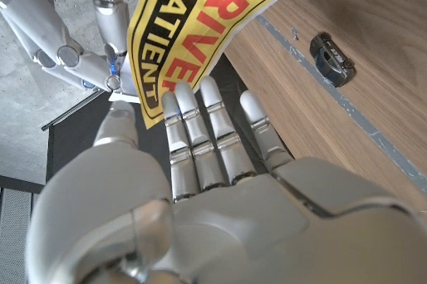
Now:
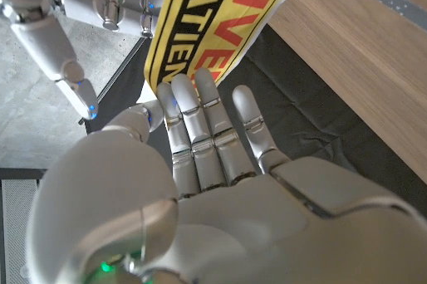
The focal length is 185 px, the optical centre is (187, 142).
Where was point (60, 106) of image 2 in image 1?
[26, 105]
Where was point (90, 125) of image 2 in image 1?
[54, 134]
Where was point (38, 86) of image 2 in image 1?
[8, 79]
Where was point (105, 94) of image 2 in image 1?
[81, 107]
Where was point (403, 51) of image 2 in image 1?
[348, 142]
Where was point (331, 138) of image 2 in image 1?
hidden
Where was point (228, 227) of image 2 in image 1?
moved
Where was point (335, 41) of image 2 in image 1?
[300, 120]
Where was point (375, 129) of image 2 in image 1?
hidden
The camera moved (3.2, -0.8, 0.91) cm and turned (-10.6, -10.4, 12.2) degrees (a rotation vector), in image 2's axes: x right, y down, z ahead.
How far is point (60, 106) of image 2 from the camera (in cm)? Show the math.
Match in image 1: (26, 105)
Lens distortion: small
Corrected for the turn = (26, 105) rotated by (10.6, 10.4, -12.2) degrees = (66, 104)
Parallax in x = 66 - 60 = 6 px, too small to triangulate
Depth ≈ 100.9 cm
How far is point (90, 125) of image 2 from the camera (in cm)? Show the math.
Match in image 1: (54, 134)
Lens distortion: small
Corrected for the turn = (54, 134) rotated by (10.6, 10.4, -12.2) degrees = (96, 125)
Parallax in x = 96 - 90 = 6 px, too small to triangulate
Depth ≈ 96.4 cm
